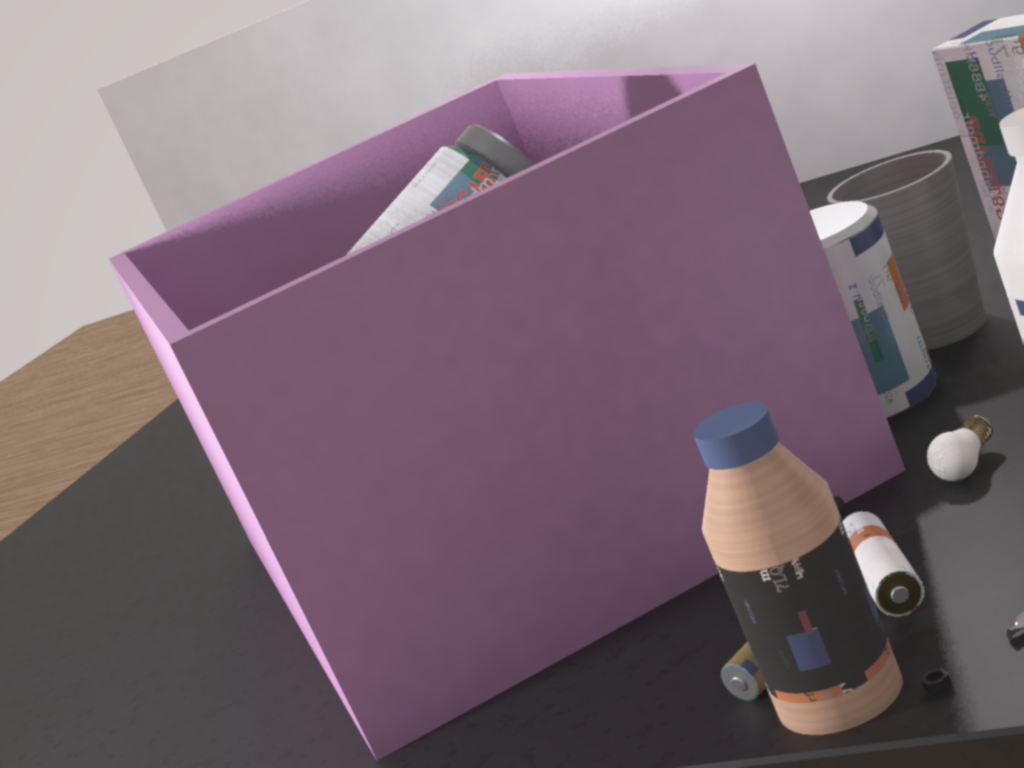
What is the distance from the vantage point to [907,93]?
4.575 ft

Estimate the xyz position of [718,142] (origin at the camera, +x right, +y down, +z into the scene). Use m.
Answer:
(0.097, -0.113, 0.773)

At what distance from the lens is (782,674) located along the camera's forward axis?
2.100ft

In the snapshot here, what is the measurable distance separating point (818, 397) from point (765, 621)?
20.6cm

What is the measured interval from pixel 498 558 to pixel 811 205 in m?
0.69

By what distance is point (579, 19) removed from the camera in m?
1.47

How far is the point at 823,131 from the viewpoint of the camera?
1435 mm

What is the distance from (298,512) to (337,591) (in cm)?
4.2

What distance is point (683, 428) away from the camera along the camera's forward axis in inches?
31.20

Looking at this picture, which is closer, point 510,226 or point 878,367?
point 510,226

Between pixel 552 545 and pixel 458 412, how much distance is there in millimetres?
81

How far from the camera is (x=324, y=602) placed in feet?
2.47

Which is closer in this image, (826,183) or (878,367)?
(878,367)

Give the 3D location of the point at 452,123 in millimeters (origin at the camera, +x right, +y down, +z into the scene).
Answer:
(-41, -179, 1133)

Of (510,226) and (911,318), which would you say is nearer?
(510,226)

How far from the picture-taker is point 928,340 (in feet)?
3.17

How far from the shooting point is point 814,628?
24.67 inches
